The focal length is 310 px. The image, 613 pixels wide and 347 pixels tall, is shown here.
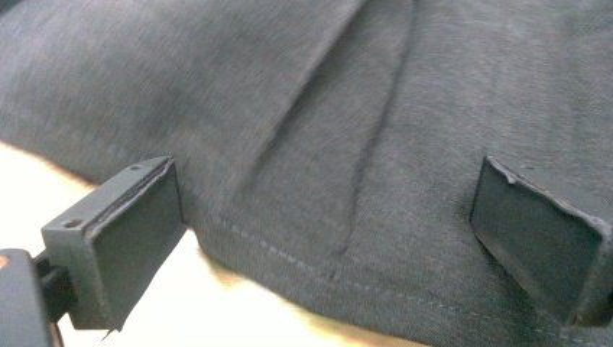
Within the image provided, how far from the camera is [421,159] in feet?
0.334

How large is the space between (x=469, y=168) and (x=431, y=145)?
14mm

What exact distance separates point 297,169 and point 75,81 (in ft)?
0.286

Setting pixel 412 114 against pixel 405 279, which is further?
pixel 412 114

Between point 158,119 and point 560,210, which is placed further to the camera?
point 158,119

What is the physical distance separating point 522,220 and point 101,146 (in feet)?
0.423

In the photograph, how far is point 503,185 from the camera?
0.264 ft

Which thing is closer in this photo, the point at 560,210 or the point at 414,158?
the point at 560,210

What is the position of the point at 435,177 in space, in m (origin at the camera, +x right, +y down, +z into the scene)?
(0.042, 0.001, 0.100)

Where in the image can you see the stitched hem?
(289, 256)

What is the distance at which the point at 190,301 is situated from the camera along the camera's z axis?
0.354 ft

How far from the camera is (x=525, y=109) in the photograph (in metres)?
0.113

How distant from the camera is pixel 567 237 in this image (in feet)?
0.208

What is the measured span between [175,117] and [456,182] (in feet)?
0.309

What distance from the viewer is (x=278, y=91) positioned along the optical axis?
4.15 inches

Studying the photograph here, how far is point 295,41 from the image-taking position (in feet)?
0.367

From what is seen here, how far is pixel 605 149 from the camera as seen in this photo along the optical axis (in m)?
0.105

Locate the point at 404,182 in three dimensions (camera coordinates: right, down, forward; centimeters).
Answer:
(3.1, 0.3, 10.0)
